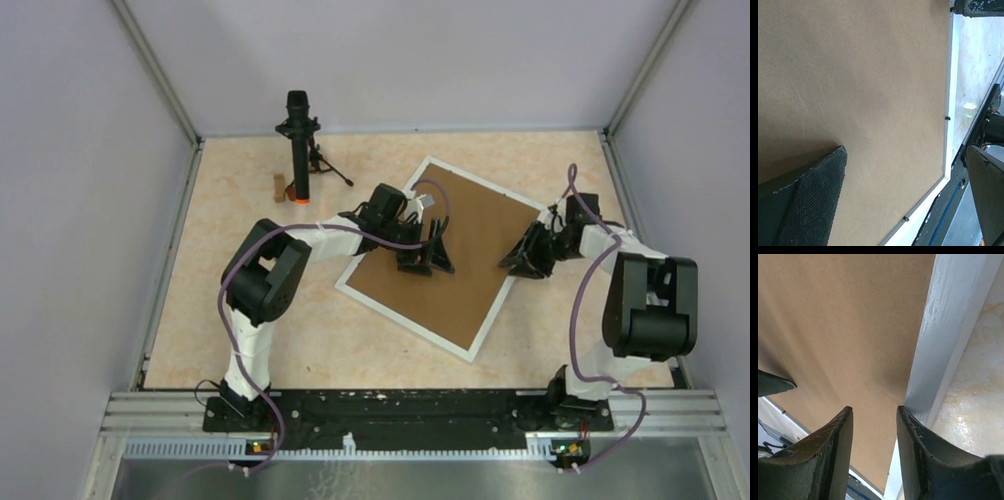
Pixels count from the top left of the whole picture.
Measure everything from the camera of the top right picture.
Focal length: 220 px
**Question:** Does the ray from the fingers go within 1in of the cardboard located at 812,77? Answer yes or no.
**Answer:** No.

**Question:** What's the depth to the cardboard located at 812,77 in inches?
**Answer:** Around 4.8in.

**Question:** Does the white rail located at 950,77 lie left or right of the jaws?
**Answer:** Right.

**Question:** Moving forward 2in along where it's aimed, does the hand stay short of the white rail located at 950,77? Answer yes or no.
**Answer:** Yes.

